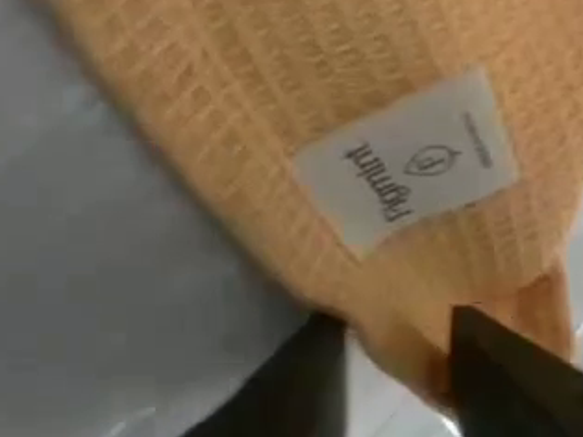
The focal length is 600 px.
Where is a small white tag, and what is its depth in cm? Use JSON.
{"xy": [411, 180], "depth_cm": 10.4}
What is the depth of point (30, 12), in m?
0.07
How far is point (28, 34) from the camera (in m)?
0.07
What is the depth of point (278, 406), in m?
0.07
